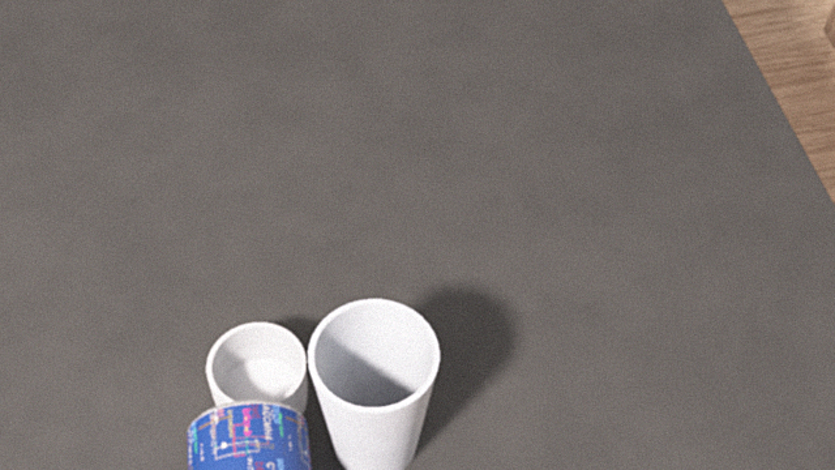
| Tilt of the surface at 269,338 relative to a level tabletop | 89 degrees |
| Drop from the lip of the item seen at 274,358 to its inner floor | 4 centimetres |
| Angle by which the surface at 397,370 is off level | 84 degrees |
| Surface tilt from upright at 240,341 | 1 degree |
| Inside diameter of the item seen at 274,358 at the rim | 6 centimetres |
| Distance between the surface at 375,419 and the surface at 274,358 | 15 centimetres |
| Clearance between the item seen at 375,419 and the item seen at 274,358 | 2 centimetres |
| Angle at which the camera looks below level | 54 degrees |
